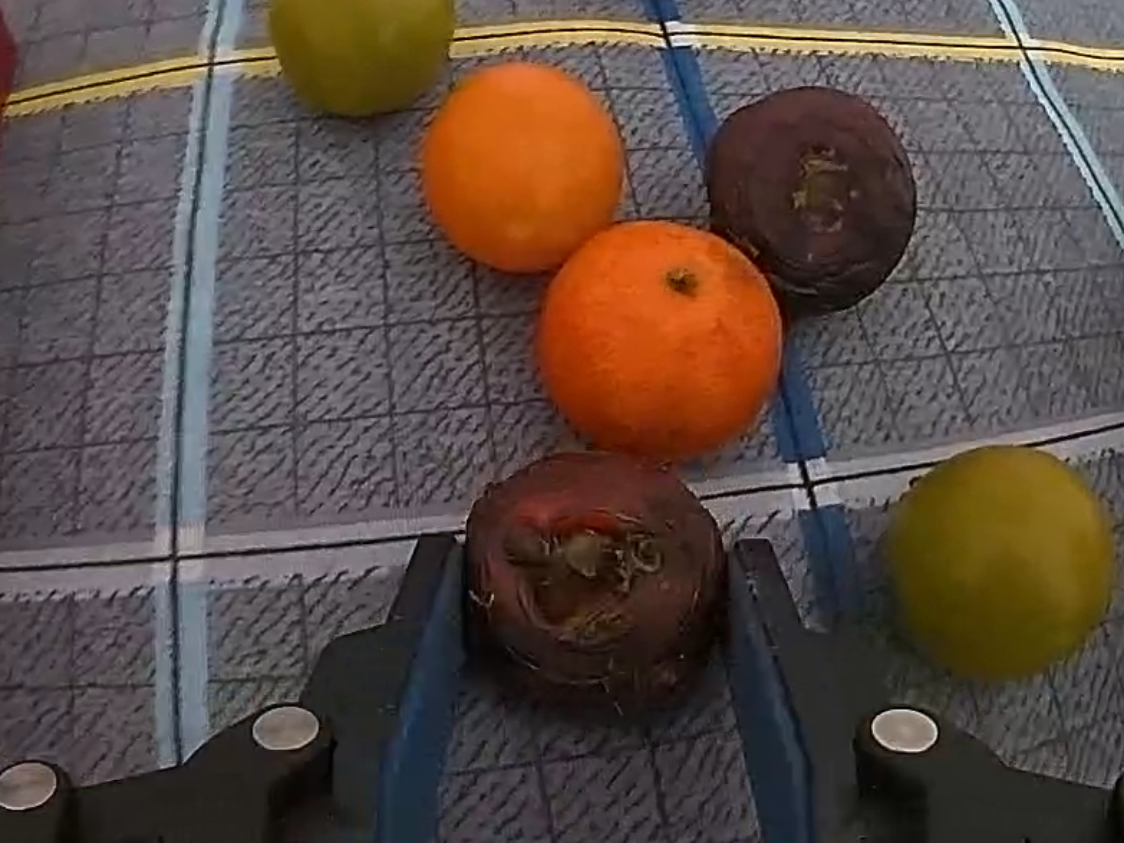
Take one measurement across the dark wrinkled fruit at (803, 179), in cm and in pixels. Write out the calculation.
Actual size ~ 3.8 cm
Opposite edges: (738, 109), (890, 271)
Size in pixels = sqrt((890 - 738)**2 + (271 - 109)**2) = 222 px
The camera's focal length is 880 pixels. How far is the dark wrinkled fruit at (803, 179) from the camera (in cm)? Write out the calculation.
Distance from the camera = focal length * actual size / size in pixels = 880 * 3.8 / 222 = 15.1 cm
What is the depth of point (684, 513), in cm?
11.4
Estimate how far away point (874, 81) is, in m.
0.197
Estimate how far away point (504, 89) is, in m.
0.138
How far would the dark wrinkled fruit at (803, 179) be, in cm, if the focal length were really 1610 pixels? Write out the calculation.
Distance from the camera = focal length * actual size / size in pixels = 1610 * 3.8 / 222 = 27.6 cm
